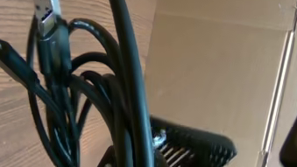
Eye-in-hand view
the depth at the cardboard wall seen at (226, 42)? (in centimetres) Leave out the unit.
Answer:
92.3
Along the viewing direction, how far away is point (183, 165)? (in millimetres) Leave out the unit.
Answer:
195
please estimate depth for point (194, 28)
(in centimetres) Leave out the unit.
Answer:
95.2
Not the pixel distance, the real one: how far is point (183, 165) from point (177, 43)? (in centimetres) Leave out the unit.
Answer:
80.8
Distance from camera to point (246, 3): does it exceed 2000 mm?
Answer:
no
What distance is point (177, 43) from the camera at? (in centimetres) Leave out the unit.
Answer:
97.5
